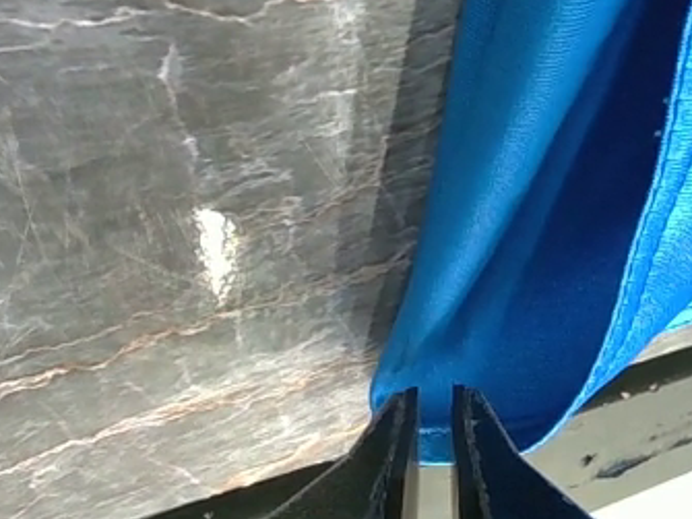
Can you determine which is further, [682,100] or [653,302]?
[653,302]

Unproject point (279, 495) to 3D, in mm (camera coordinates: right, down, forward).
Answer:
(-16, 59, 204)

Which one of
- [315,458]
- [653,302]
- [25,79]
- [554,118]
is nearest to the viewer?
[25,79]

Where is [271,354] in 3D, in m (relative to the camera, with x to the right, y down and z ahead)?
(-0.013, 0.018, 0.151)

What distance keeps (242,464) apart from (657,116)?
11.6cm

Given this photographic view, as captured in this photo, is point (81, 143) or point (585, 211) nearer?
point (81, 143)

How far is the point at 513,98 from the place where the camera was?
0.105 meters

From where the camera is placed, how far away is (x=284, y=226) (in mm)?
124

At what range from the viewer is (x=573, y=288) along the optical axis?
13.7 centimetres

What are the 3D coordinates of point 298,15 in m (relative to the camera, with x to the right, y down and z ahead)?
(-0.005, -0.028, 0.096)

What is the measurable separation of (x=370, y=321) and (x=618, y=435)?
6.35 inches

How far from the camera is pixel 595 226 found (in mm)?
130

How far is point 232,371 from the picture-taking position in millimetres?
151

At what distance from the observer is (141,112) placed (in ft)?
0.325

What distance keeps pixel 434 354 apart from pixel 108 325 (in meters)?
0.058

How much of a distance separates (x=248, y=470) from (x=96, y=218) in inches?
3.73

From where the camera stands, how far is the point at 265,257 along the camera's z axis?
0.129m

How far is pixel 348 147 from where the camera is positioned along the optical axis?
0.116 meters

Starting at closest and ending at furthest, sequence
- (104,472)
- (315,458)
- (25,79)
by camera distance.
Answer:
1. (25,79)
2. (104,472)
3. (315,458)

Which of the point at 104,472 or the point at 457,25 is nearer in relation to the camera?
the point at 457,25

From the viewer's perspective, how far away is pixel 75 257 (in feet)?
0.373

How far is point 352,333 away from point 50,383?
5.3cm

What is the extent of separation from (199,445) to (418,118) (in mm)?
87
